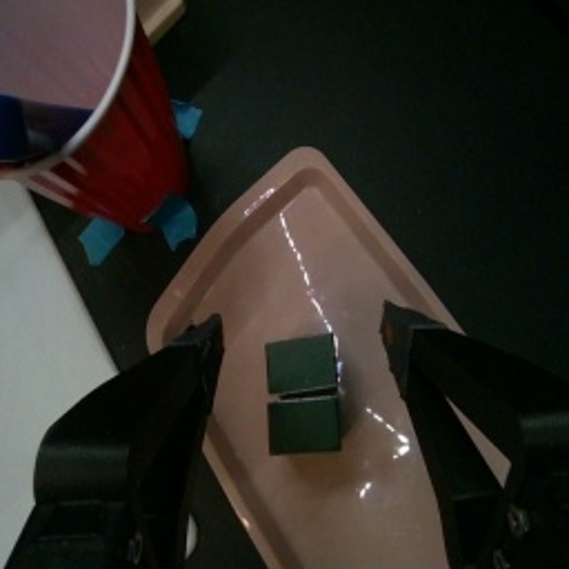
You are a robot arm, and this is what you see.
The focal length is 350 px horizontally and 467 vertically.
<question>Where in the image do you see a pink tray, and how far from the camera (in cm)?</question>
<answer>x=336, y=290, 22.9 centimeters</answer>
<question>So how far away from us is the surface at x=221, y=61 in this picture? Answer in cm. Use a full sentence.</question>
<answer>The camera is separated from the surface at x=221, y=61 by 27.3 centimeters.</answer>
